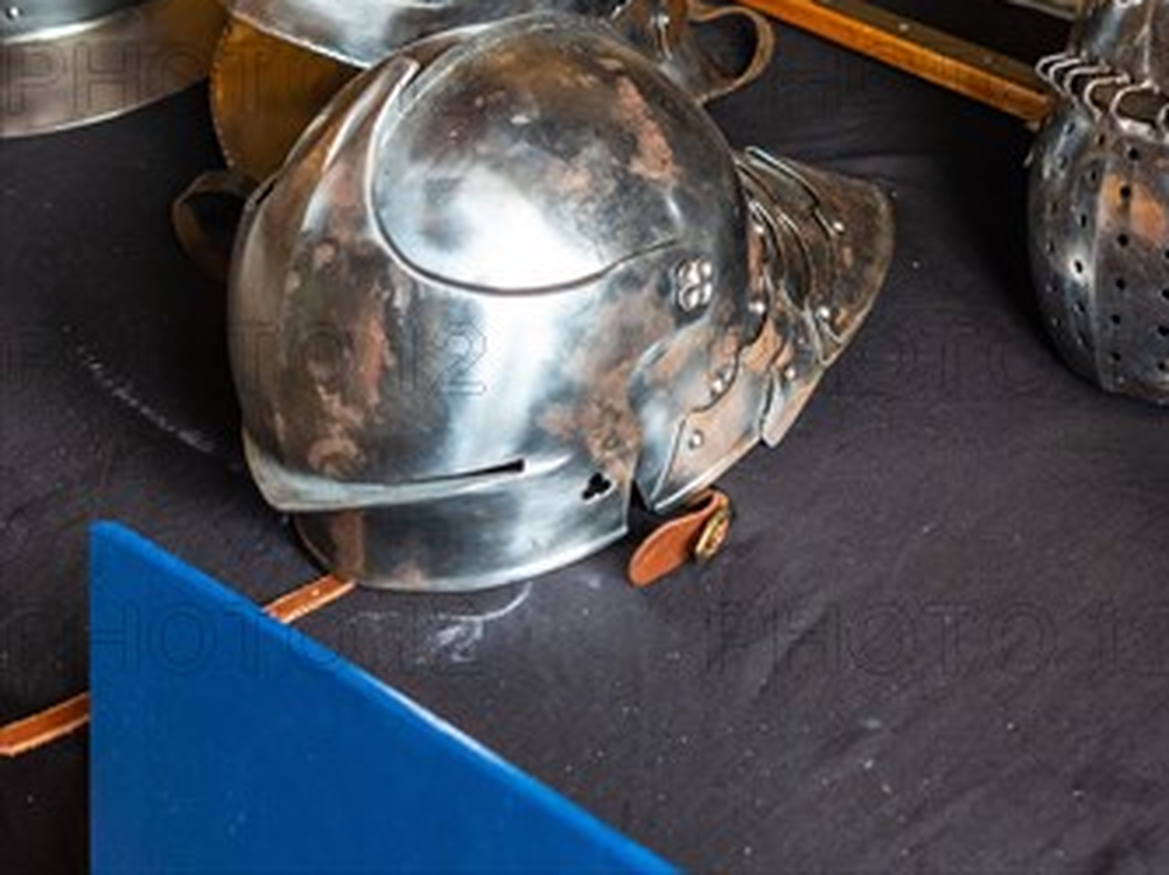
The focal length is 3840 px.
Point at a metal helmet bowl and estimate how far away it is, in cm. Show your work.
Location: (526, 302)
Edge pixels: (246, 407), (876, 190)
Apparent size = sqrt((876 - 246)^2 + (407 - 190)^2) = 666 px
True size: about 28.3 cm
Distance from the camera = focal length * true size / apparent size = 3840 * 28.3 / 666 = 163.2 cm
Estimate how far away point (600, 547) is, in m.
1.68
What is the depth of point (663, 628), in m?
1.65
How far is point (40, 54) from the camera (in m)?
2.05
